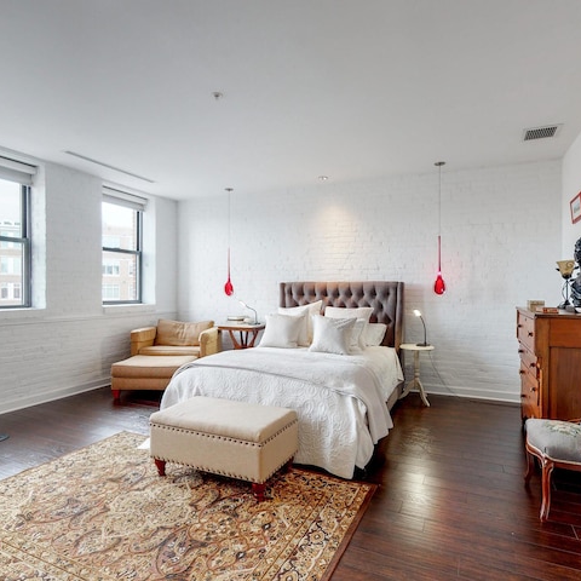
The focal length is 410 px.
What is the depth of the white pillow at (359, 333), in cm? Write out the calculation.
Edges: (361, 318), (355, 351)
Actual span: about 35.8 cm
Span in the image = sqrt((361 - 355)^2 + (351 - 318)^2) = 34 px
Depth = focal length * actual span / span in the image = 410 * 35.8 / 34 = 431.7 cm
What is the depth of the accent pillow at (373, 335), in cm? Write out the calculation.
Edges: (375, 323), (375, 346)
Actual span: about 26.7 cm
Span in the image = 346 - 323 = 23 px
Depth = focal length * actual span / span in the image = 410 * 26.7 / 23 = 476.0 cm
